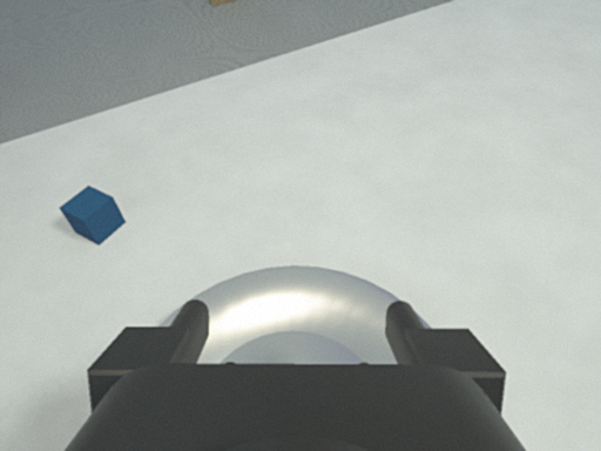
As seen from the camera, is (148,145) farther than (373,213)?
Yes

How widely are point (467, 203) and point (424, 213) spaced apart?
0.113ft

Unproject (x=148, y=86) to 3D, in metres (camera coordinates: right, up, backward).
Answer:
(-0.747, 0.683, -2.167)

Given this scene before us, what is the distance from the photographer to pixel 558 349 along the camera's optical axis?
9.79 inches

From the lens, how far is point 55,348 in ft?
0.88

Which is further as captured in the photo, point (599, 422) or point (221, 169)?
point (221, 169)

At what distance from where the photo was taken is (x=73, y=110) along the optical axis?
6.741ft

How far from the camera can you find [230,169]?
372mm

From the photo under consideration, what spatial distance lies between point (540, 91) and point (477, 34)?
12.8cm

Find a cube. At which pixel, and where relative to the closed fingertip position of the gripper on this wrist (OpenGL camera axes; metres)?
[93, 215], offset (-0.144, 0.045, -0.133)

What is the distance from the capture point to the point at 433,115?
1.336 feet

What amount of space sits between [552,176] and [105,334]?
0.34 meters

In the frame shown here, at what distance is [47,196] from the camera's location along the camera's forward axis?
1.191 feet

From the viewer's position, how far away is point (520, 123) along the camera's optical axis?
1.283ft

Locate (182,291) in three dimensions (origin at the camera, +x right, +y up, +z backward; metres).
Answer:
(-0.078, -0.044, -0.291)

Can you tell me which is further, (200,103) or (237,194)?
(200,103)

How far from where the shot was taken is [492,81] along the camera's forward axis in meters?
0.44

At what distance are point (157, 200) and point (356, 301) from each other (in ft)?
0.60
